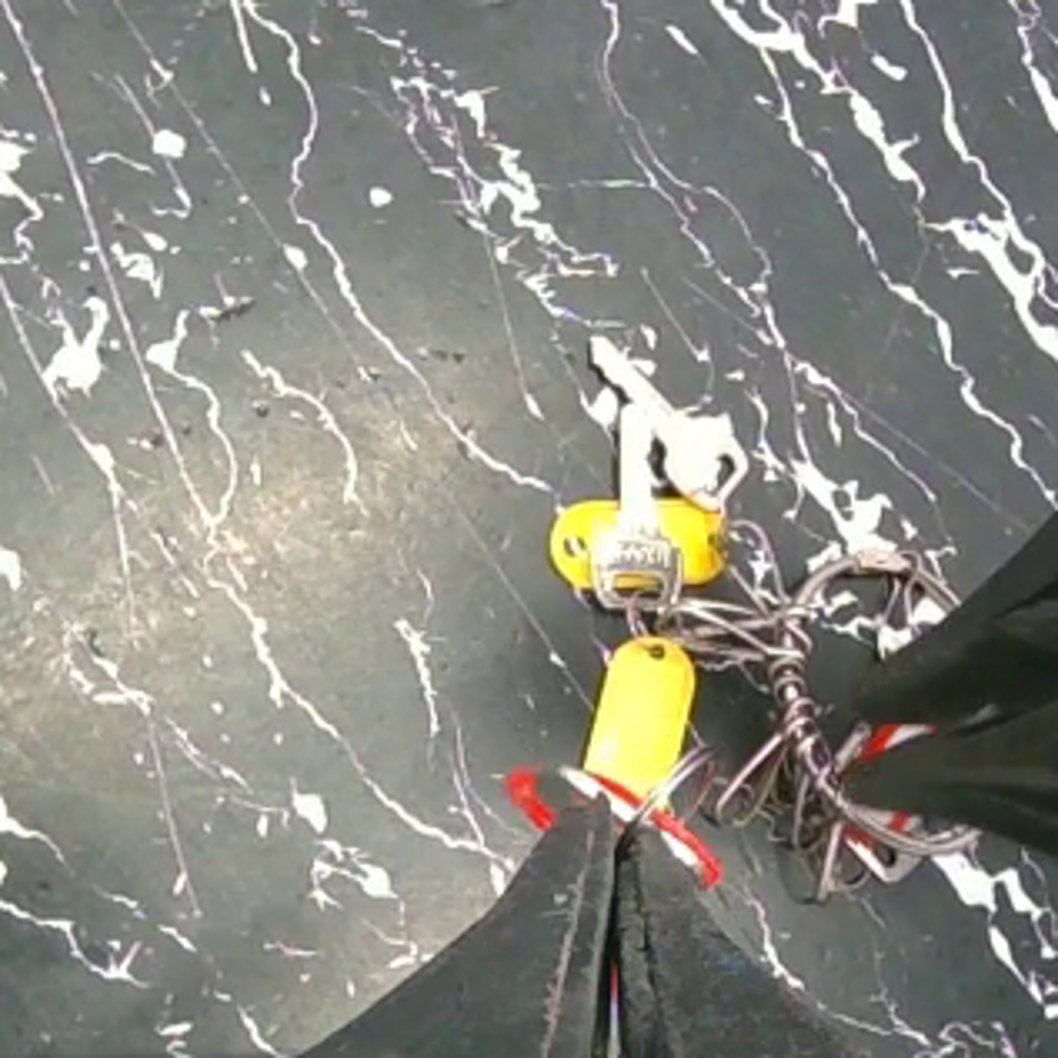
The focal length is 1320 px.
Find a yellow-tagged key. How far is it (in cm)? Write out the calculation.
Position in the image: (649, 689)
Edges: (625, 790), (659, 640)
Apparent size = √((659 − 625)² + (790 − 640)²) = 154 px
Real size ≈ 3.9 cm
Distance = focal length × real size / apparent size = 1320 × 3.9 / 154 = 33.4 cm
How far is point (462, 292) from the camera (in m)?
0.32
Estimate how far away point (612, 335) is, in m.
0.34
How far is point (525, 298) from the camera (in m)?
0.33
